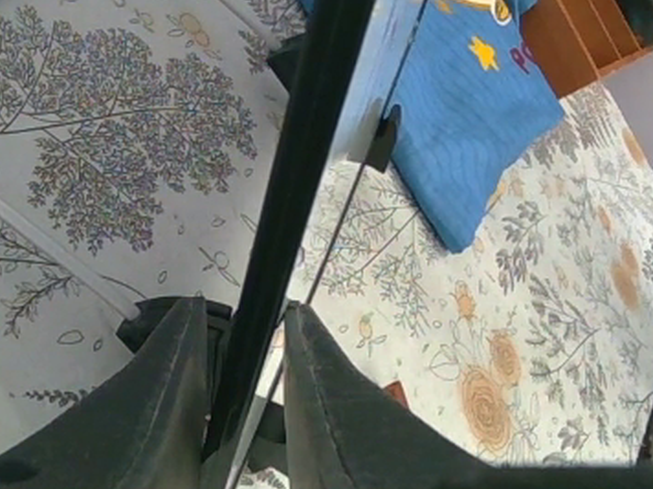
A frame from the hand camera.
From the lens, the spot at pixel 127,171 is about 263 millimeters away.
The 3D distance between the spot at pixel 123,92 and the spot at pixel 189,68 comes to 40 millimeters.
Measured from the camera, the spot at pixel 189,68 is 308 millimeters away.
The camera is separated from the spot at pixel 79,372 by 221 millimeters.
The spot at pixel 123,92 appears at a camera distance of 276 millimeters.
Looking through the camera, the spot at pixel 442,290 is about 394 millimeters away.
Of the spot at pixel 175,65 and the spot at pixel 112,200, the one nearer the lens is the spot at pixel 112,200.
